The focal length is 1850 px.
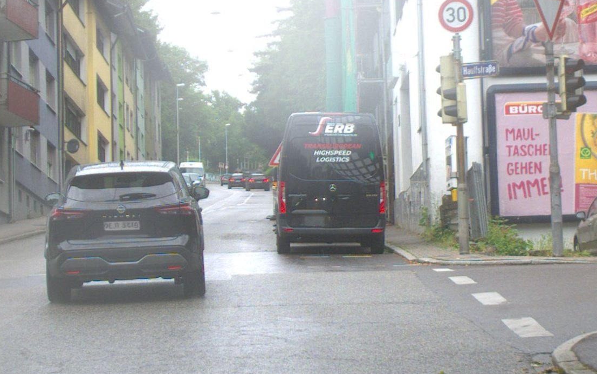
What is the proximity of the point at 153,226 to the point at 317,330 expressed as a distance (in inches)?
136

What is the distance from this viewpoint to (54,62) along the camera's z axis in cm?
7005

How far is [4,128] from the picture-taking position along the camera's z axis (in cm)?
5586

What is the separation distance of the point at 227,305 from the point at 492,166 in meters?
15.2

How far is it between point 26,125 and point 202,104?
39.5 m

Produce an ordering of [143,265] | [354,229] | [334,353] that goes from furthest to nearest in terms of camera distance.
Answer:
[354,229], [143,265], [334,353]

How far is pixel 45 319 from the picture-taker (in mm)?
19479

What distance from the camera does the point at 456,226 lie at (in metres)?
35.2

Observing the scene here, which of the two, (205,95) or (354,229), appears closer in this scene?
(205,95)

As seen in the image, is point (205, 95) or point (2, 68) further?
point (2, 68)

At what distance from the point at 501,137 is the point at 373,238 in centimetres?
550

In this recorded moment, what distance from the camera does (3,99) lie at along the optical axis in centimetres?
5551

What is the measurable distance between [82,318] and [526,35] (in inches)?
823

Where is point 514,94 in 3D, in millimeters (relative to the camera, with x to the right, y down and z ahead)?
(4435, -1876, 38203)

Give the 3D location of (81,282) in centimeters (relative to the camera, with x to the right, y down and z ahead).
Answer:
(-240, 105, 2031)

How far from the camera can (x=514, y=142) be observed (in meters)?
38.1

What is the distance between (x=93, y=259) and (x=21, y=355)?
15.0 ft

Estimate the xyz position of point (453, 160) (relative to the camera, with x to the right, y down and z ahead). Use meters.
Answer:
(3.21, -0.53, 38.31)

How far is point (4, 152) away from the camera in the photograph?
55712mm

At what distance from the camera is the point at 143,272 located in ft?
66.3

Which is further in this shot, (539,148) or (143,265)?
(539,148)

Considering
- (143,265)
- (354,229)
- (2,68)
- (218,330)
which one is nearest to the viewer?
(218,330)

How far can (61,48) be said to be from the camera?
235ft
